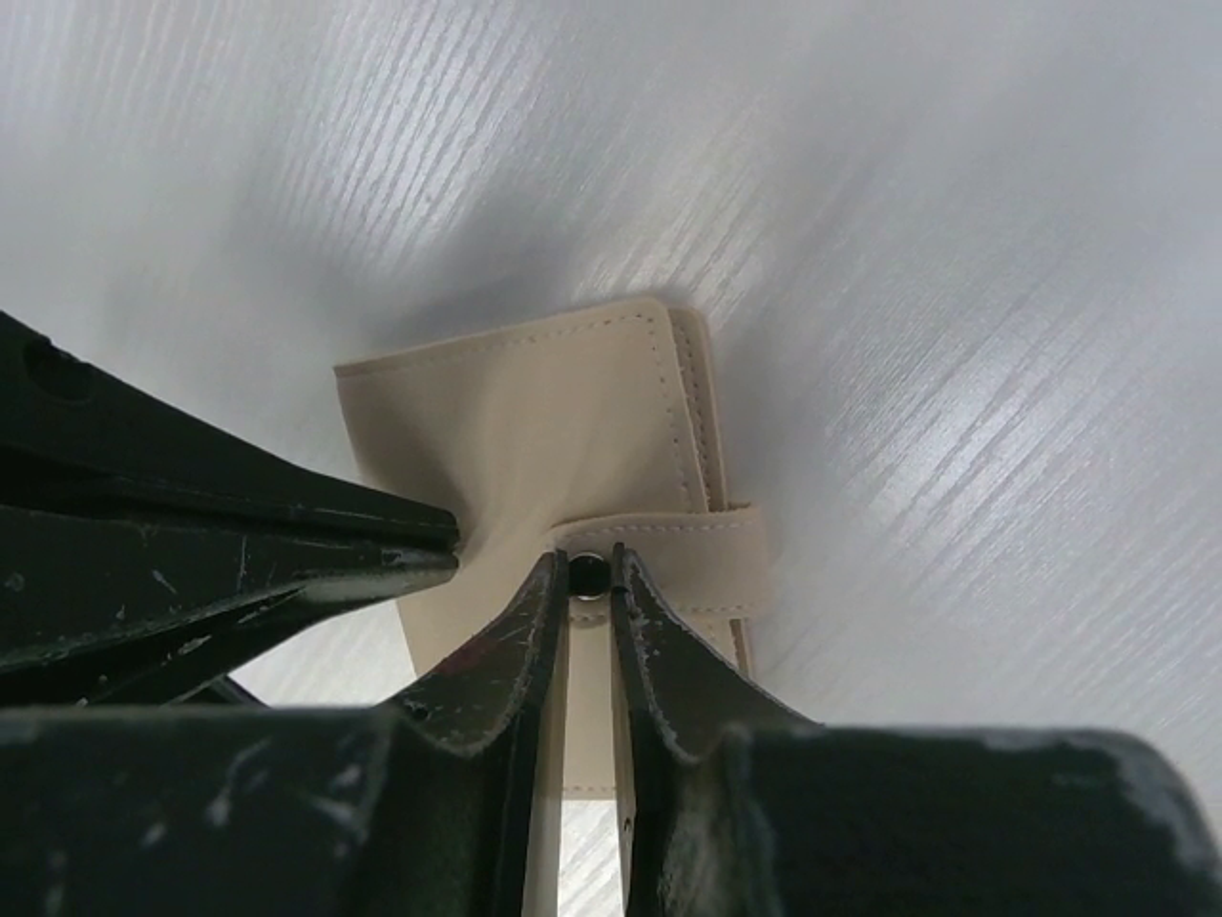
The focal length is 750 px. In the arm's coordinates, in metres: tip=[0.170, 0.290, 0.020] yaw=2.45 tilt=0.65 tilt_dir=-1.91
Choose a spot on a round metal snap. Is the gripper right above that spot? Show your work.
Round metal snap: at (589, 570)
Spot straight below the gripper: (610, 540)
Gap right in the picture ≈ 0.003 m
Gap up in the picture ≈ 0.007 m (as if seen from straight overhead; perspective puts the point's pixel below the landing spot)
Picture right, in the arm's axes = (cos(yaw), sin(yaw)) = (cos(2.45), sin(2.45)) = (-0.770, 0.638)
Picture up, in the arm's axes = (-sin(yaw), cos(yaw)) = (-0.638, -0.770)
Move = gap right × picture right + gap up × picture up = 0.003 × (-0.770, 0.638) + 0.007 × (-0.638, -0.770) = (-0.007, -0.003) m
New position = tip + move = (0.170, 0.290) + (-0.007, -0.003) = (0.163, 0.287) m
Distance to move = √((-0.007)² + (-0.003)²) = 0.008 m
Lined up (within 0.02 m)? 0.008 < 0.02, so yes
